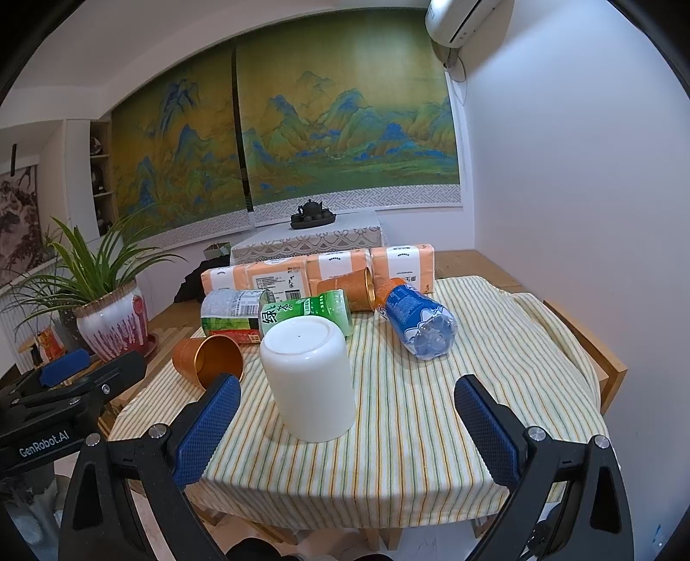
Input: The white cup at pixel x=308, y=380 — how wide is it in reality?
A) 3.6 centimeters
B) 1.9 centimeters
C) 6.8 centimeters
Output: C)
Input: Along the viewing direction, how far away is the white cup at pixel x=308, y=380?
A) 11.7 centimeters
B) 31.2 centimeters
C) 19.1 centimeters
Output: C)
